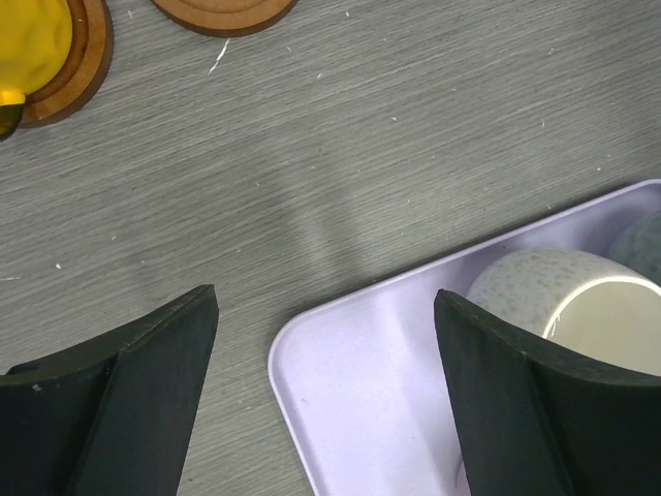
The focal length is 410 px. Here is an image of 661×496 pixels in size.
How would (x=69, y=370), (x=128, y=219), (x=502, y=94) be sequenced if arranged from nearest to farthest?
(x=69, y=370)
(x=128, y=219)
(x=502, y=94)

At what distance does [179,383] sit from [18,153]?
8.17 inches

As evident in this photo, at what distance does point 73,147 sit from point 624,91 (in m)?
0.358

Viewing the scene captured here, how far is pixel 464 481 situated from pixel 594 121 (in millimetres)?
260

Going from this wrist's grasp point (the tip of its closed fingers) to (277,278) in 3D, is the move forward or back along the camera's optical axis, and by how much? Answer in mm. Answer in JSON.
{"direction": "forward", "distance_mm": 106}

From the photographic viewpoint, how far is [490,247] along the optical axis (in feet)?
0.875

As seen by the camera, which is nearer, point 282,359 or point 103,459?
point 103,459

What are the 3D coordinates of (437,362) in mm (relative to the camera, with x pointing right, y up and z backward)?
(71, -75, -269)

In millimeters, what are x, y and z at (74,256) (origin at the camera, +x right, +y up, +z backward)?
(-154, -4, -240)

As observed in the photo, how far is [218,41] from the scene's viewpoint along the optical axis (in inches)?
9.54

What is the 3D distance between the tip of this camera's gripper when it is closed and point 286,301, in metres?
0.112

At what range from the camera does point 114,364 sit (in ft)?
0.260

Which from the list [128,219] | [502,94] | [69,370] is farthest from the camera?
[502,94]

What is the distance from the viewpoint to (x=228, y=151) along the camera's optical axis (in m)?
0.247

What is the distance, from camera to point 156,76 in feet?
0.786

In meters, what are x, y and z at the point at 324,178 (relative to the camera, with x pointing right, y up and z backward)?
(-0.004, 0.045, -0.255)

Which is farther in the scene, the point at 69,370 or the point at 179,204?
the point at 179,204

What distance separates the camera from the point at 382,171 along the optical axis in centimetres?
25.9

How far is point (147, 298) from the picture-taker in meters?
0.247

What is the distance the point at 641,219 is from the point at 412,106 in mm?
159

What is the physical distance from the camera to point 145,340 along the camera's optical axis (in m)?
0.093

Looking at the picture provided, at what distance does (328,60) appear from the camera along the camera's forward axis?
250mm

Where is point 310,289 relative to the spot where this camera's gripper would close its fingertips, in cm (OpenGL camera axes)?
(-1.1, -0.9, -10.9)

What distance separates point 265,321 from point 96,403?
0.184 m

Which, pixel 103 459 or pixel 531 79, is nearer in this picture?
pixel 103 459

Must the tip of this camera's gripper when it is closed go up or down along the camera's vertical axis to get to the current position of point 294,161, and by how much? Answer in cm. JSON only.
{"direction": "up", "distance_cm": 7.2}

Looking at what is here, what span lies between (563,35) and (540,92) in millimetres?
41
